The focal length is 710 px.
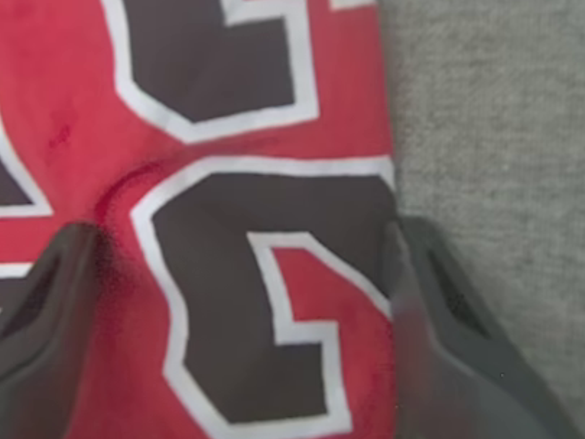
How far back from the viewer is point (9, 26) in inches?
3.78

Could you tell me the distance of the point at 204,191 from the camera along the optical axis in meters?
0.09

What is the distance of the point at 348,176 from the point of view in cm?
9.3

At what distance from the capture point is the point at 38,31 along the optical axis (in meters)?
0.10

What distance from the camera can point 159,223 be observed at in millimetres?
91

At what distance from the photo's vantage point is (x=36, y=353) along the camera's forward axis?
3.02 inches

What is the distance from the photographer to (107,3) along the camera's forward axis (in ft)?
0.30

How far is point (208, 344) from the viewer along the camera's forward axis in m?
0.09

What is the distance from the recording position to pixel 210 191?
0.09 meters
